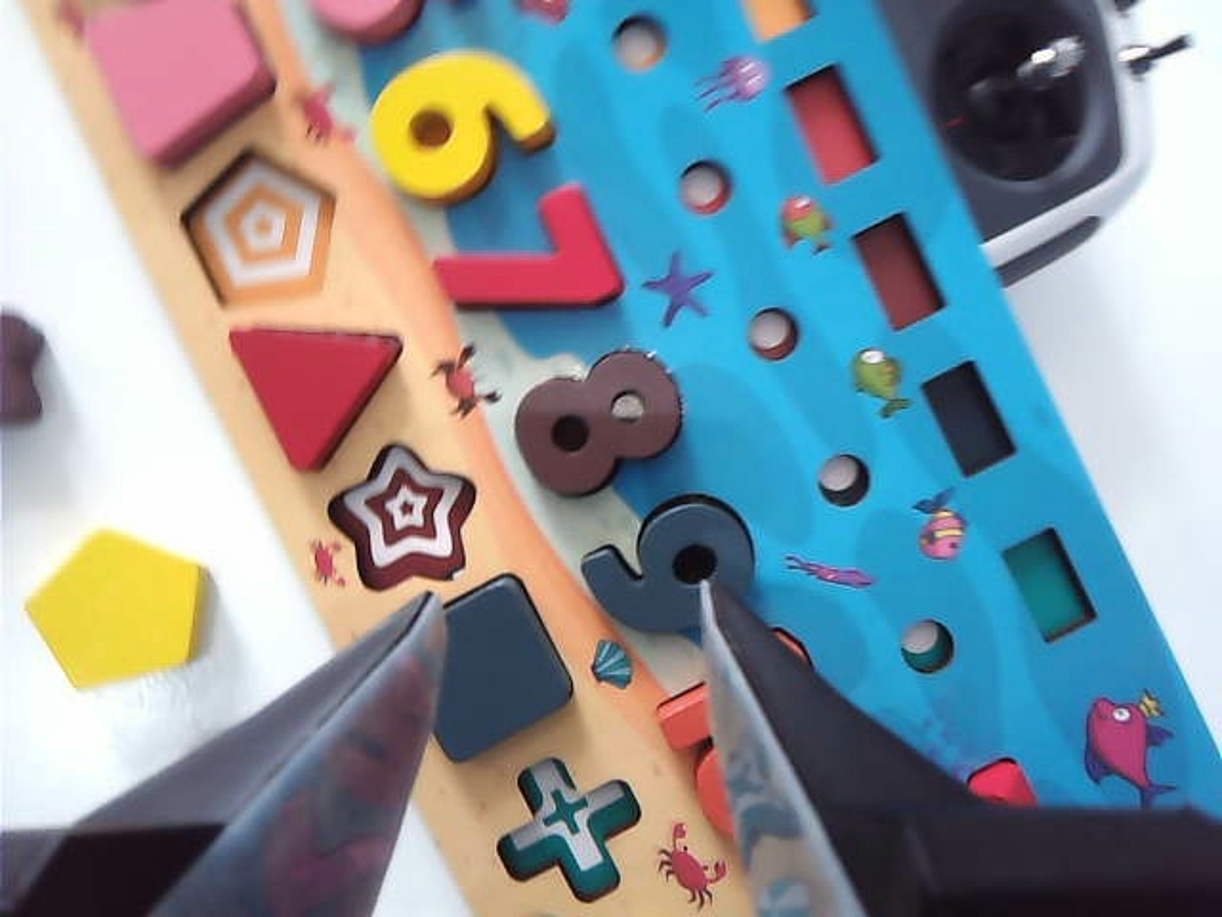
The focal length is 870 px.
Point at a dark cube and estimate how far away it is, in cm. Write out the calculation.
Position in the image: (503, 665)
Endpoints: (450, 602), (515, 732)
Apparent size = √((515 - 450)² + (732 - 602)²) = 145 px
Real size ≈ 3.6 cm
Distance from the camera = focal length · real size / apparent size = 870 · 3.6 / 145 = 21.6 cm
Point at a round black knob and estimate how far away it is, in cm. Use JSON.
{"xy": [1024, 98], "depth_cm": 24.6}
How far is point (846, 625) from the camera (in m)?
0.223
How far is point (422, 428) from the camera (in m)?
0.221
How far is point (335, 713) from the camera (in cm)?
8.2
